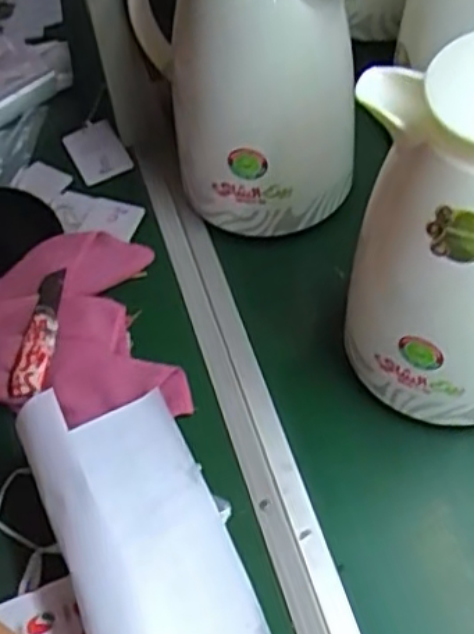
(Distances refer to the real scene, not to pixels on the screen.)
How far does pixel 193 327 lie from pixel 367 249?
18.8 centimetres

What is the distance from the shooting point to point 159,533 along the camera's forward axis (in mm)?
556

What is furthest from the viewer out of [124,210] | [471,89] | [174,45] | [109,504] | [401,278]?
[124,210]

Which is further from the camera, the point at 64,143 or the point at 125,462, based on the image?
the point at 64,143

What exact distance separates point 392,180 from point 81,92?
1.444ft

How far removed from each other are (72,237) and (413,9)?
1.194ft

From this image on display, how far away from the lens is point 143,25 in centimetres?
69.1

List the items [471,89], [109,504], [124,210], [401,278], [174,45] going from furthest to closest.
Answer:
1. [124,210]
2. [174,45]
3. [109,504]
4. [401,278]
5. [471,89]

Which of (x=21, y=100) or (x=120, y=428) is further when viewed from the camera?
(x=21, y=100)

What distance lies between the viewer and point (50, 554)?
22.10 inches

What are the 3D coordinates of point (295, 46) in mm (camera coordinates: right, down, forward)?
(45, -208, 610)

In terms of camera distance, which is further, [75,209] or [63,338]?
[75,209]

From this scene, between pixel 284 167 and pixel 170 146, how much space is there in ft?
0.451

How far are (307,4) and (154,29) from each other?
0.570 ft

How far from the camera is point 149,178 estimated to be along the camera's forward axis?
0.769m

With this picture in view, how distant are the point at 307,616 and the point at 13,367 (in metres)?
0.291

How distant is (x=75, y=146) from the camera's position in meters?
0.795

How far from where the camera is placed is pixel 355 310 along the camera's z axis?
59.2cm

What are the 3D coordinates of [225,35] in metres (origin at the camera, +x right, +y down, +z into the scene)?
(-0.008, -0.212, 0.599)

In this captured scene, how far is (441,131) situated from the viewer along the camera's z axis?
431mm

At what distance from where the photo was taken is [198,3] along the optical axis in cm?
59.9

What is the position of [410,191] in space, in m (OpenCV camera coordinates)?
(0.105, -0.076, 0.474)

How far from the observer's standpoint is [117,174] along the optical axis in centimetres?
77.5
